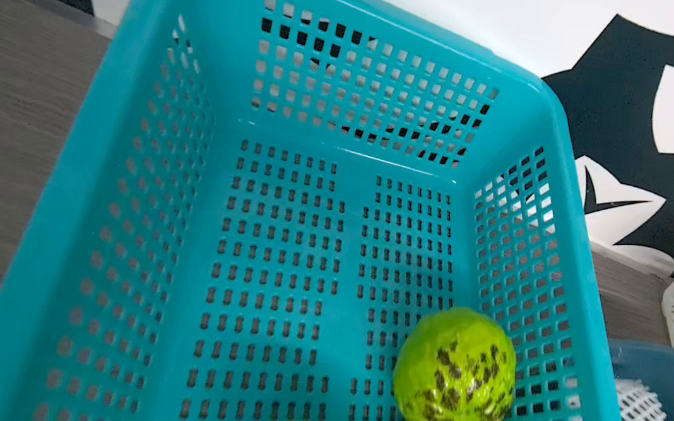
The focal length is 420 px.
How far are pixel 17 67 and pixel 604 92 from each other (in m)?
0.389

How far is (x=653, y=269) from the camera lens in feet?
1.351

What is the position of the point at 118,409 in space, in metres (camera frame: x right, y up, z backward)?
(-0.093, -0.085, -0.216)

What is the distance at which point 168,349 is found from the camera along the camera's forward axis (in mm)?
257

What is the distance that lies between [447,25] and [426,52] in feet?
0.084

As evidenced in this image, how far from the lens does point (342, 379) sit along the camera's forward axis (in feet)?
0.884

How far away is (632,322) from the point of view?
1.150 ft

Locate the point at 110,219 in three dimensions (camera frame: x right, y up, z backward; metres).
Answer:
(-0.088, -0.005, -0.204)

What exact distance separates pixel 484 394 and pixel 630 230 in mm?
299

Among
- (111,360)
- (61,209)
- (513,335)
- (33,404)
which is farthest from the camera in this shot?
(513,335)

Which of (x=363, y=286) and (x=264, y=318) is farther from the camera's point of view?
(x=363, y=286)

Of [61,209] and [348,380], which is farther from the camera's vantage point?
[348,380]

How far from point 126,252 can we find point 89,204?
3.5 cm

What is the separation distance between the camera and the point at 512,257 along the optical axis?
28.4cm

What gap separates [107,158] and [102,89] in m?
0.032

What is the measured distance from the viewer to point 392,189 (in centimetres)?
34.7

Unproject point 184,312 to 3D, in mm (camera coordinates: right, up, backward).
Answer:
(-82, -56, -270)

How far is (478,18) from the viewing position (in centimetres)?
28.0

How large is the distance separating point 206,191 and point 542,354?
23.5cm

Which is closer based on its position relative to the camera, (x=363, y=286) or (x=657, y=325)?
(x=363, y=286)

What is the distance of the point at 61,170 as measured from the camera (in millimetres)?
194

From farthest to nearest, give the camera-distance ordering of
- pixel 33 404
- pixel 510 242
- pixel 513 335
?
1. pixel 510 242
2. pixel 513 335
3. pixel 33 404

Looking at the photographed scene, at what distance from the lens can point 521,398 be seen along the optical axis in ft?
0.788
